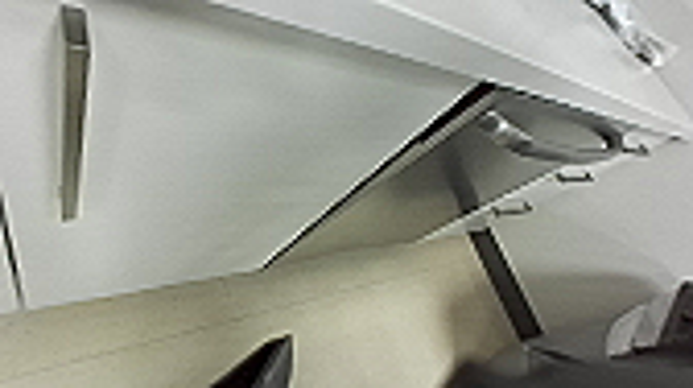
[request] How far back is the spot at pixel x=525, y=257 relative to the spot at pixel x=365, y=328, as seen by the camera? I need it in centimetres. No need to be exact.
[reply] 37 cm.
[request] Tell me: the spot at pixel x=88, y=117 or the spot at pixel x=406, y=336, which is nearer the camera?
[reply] The spot at pixel x=88, y=117.
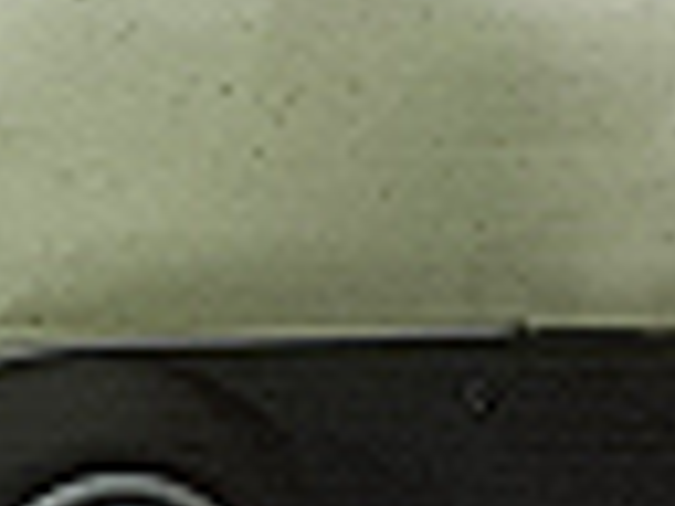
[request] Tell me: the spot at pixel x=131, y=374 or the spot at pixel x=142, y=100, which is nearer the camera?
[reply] The spot at pixel x=131, y=374.
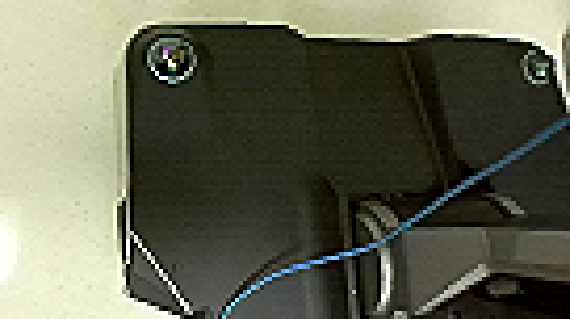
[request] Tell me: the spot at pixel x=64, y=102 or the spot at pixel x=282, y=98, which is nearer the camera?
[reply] The spot at pixel x=282, y=98.
